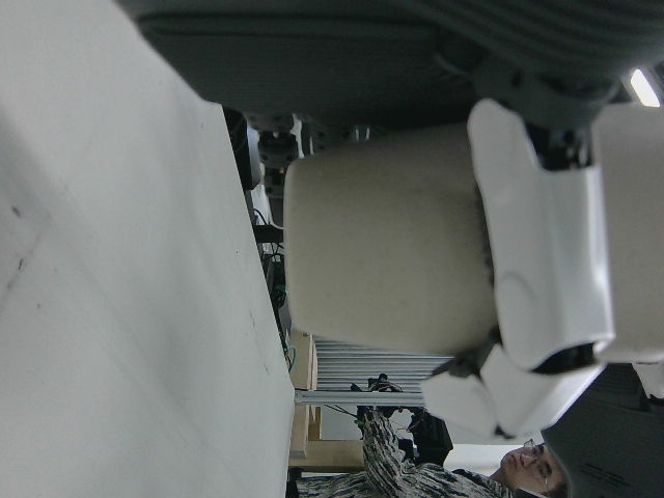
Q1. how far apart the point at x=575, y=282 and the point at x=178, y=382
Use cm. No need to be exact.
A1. 49 cm

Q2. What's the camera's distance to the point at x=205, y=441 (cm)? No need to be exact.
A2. 59 cm

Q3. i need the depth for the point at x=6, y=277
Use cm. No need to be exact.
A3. 25 cm

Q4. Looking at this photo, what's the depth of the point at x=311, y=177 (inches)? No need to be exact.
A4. 4 in

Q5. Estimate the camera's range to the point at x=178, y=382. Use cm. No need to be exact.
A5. 50 cm

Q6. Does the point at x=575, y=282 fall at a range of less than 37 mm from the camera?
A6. No

